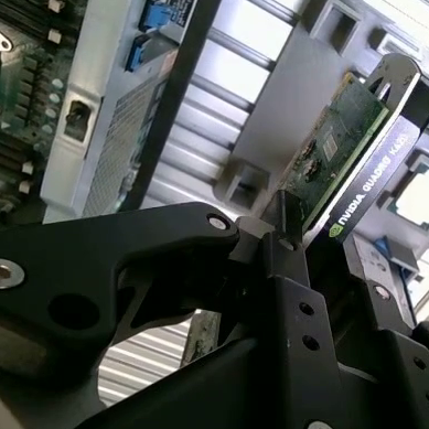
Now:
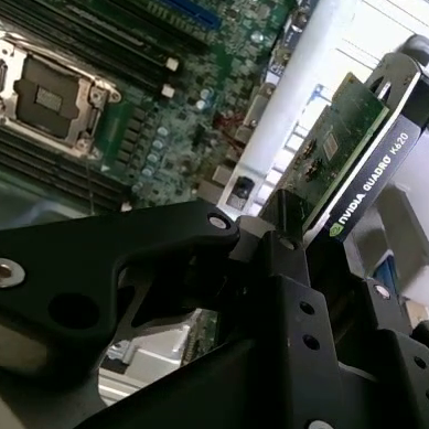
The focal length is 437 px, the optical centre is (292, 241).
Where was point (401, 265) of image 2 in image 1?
hidden
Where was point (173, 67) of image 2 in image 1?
[56, 9]
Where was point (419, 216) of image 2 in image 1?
hidden
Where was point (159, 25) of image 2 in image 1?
out of view
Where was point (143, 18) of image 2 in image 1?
out of view
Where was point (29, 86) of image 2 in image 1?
out of view
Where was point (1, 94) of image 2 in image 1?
out of view
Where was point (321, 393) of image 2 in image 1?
on the gripper
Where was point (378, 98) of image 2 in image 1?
on the gripper
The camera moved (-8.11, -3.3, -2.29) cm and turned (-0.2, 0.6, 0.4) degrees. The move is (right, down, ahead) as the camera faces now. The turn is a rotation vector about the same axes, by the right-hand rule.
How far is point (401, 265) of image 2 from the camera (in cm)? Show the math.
In image 1: hidden, so can't triangulate
Estimated depth ≈ 32.5 cm
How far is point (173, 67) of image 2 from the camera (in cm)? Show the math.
In image 1: (56, 9)
Lens distortion: small
With the camera's turn undone = (56, 9) rotated by (0.2, -0.6, -0.4) degrees = (48, 7)
Shift in x = 48 − 173 = -125 px
Pixels from centre = 48 − 292 = -244 px
Depth = (focal length × move right − pixels from centre × move ahead) / shift = (437 × (-8.11) − (-244) × (-2.29)) / (-125) = (-3544.07 − 558.76) / (-125) = -4102.83 / (-125) = 32.8 cm
